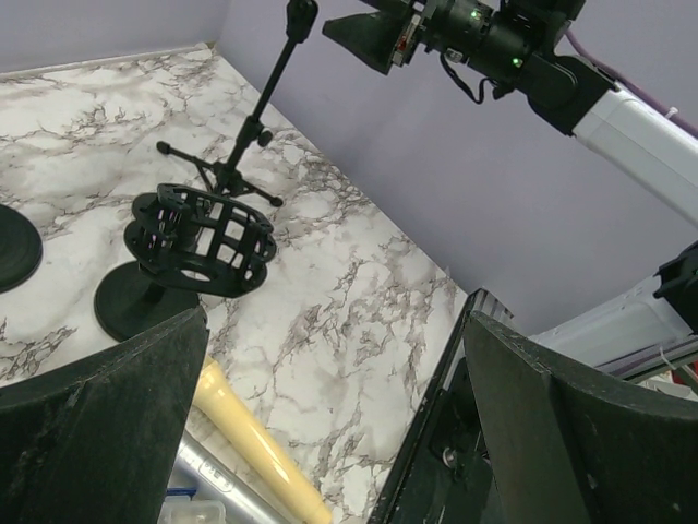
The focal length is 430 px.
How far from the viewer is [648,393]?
0.079 metres

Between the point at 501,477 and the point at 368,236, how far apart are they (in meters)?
0.679

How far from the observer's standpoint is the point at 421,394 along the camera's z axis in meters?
0.642

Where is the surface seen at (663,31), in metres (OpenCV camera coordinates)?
(0.420, -0.318, 0.570)

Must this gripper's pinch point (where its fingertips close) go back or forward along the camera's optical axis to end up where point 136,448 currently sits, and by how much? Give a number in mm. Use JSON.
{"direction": "back", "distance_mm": 47}

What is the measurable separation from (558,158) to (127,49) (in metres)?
0.732

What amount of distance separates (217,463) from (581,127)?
0.475 meters

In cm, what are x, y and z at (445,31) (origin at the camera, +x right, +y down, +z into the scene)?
(9.2, -23.1, 41.5)

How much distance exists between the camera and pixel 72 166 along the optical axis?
52.7cm

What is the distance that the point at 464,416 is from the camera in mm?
640

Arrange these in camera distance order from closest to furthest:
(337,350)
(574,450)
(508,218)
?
(574,450) → (337,350) → (508,218)

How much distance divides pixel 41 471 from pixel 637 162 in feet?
1.565

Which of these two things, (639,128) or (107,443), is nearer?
(107,443)

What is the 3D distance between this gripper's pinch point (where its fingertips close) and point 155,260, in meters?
0.185

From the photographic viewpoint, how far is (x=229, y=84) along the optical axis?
0.802 m

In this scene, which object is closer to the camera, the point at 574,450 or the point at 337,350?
the point at 574,450

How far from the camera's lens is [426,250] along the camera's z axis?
89.8 cm

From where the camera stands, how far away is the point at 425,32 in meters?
0.415

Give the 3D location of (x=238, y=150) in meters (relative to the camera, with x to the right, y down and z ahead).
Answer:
(-0.143, -0.148, 0.538)

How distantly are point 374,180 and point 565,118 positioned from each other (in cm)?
49.0

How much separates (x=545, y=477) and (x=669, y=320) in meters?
0.448

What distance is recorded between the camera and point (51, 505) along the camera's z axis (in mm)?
74

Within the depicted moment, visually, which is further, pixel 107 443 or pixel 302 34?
pixel 302 34

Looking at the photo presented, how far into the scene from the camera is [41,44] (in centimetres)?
57.1

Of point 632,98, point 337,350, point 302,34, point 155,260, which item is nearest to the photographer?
point 155,260

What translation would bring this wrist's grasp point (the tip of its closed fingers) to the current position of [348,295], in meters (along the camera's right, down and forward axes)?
(0.001, 0.025, 0.522)

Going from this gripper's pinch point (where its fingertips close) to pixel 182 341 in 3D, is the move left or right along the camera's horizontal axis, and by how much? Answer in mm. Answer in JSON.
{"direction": "left", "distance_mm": 45}
